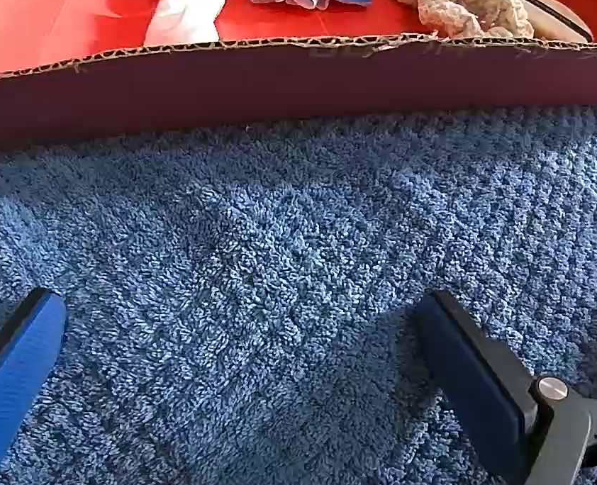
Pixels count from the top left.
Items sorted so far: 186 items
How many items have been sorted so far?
186 items

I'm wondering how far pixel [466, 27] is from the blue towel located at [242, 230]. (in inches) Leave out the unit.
4.8

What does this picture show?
A robot gripper's two fingers are over a textured blue fabric, with a red-lined cardboard box holding a few items at the top.

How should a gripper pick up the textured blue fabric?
Pinch a raised fold of the fabric gently and lift it slowly.

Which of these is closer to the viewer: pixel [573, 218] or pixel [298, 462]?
pixel [298, 462]

